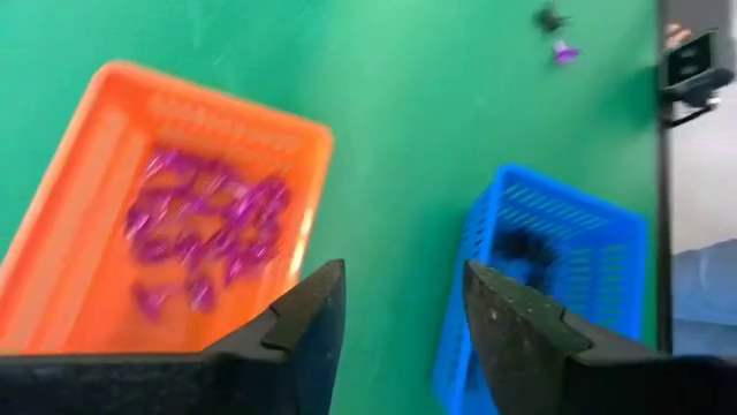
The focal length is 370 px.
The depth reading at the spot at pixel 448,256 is 26.4 centimetres.
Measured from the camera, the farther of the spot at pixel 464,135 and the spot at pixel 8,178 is the spot at pixel 464,135.
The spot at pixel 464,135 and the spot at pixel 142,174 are 22.0 centimetres apart.
